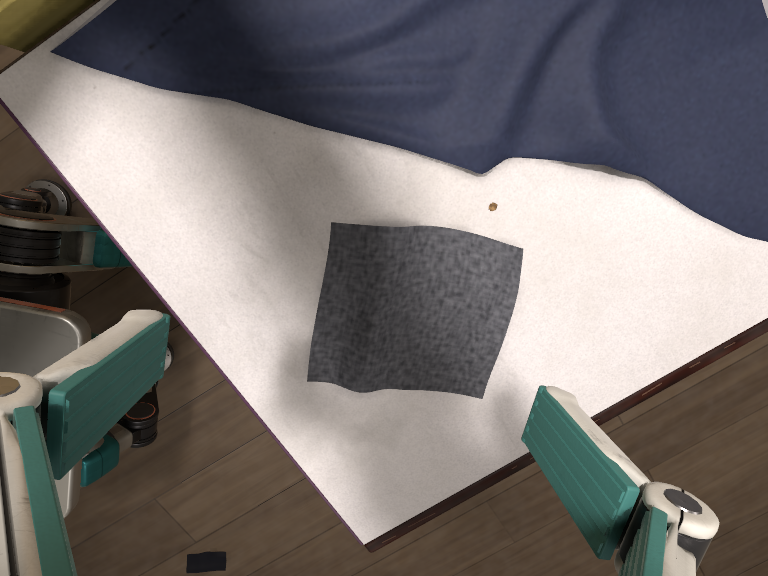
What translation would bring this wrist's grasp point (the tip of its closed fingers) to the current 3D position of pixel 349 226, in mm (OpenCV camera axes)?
(-15, -79, 162)

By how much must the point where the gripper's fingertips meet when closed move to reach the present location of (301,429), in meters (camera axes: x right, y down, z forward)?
(-0.057, 0.080, 0.205)

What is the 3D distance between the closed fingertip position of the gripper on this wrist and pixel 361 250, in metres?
0.18

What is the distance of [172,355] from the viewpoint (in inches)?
44.59

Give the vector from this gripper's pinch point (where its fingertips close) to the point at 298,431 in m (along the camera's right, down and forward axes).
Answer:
(-0.060, 0.082, 0.205)

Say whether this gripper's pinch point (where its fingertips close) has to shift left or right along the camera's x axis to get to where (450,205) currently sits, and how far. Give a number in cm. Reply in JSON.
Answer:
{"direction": "right", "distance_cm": 5.8}

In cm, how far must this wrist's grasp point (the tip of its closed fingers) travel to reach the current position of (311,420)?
22.1

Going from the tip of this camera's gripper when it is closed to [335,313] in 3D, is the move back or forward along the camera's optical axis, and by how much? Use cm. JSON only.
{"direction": "forward", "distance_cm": 17.9}

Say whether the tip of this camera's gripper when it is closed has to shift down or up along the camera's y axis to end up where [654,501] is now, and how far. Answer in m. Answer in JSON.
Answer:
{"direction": "down", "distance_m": 0.019}

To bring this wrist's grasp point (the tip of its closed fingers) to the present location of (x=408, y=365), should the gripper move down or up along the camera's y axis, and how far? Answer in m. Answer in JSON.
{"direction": "down", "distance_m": 0.026}

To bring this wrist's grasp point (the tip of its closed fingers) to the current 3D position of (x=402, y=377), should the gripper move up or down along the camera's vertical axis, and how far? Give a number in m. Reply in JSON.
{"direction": "down", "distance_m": 0.036}

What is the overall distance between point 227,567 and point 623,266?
1.43 m

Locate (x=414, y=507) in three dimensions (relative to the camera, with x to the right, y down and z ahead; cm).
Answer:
(2.7, 19.2, 40.1)

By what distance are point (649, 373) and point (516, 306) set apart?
132 mm

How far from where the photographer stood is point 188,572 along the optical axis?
1324mm

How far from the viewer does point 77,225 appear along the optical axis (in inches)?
24.91

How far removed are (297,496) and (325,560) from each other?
0.780 ft

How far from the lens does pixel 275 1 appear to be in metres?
0.29

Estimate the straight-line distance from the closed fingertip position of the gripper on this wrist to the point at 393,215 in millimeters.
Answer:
186

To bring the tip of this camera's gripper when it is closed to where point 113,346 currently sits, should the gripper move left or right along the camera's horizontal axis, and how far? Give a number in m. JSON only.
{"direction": "left", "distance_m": 0.066}
